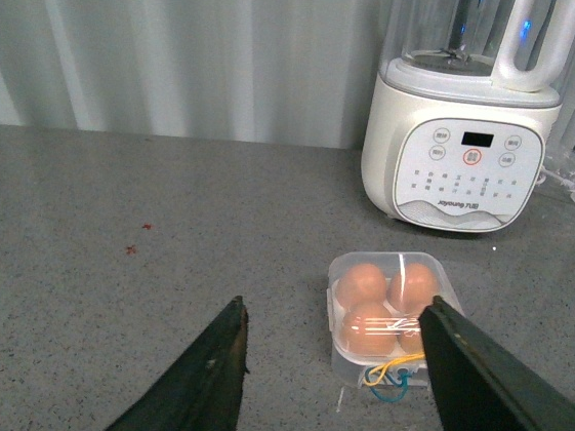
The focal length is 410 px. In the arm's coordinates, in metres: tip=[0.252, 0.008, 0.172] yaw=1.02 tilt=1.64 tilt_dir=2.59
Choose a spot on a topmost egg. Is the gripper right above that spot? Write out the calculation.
Topmost egg: pixel (363, 284)
Where the gripper would land: below the picture
Error right in the picture ≈ 0.054 m
Error up in the picture ≈ 0.207 m
Picture right, in the arm's axes = (cos(yaw), sin(yaw)) = (cos(1.02), sin(1.02)) = (0.523, 0.852)
Picture up, in the arm's axes = (-sin(yaw), cos(yaw)) = (-0.852, 0.523)
Move = error right * picture right + error up * picture up = 0.054 * (0.523, 0.852) + 0.207 * (-0.852, 0.523) = (-0.148, 0.154) m
New position = tip + move = (0.252, 0.008) + (-0.148, 0.154) = (0.104, 0.162) m
Distance to move = sqrt((-0.148)^2 + 0.154^2) = 0.214 m
Lined up (within 0.02 m)? 0.214 >= 0.02, so no
